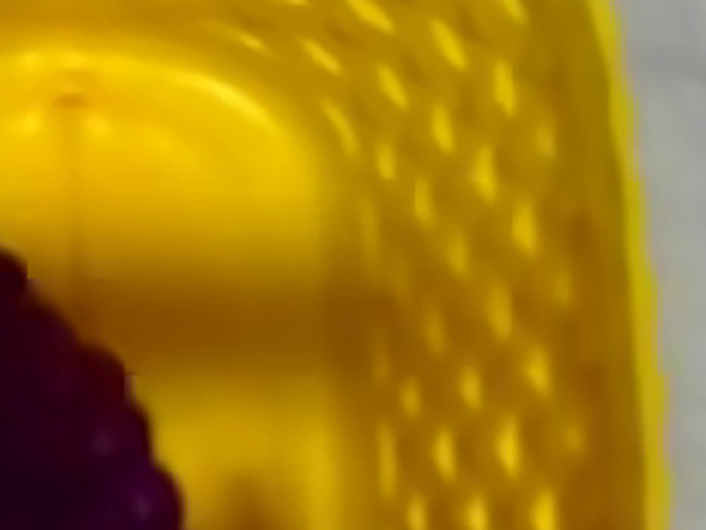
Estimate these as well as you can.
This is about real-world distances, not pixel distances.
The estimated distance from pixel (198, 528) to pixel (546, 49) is 5.2 inches.
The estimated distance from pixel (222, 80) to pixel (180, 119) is 0.6 inches.
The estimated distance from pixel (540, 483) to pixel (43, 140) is 5.6 inches.
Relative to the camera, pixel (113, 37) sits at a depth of 11.1 inches.
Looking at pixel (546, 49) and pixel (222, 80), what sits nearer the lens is pixel (546, 49).
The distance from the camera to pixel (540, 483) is 8.9 inches.
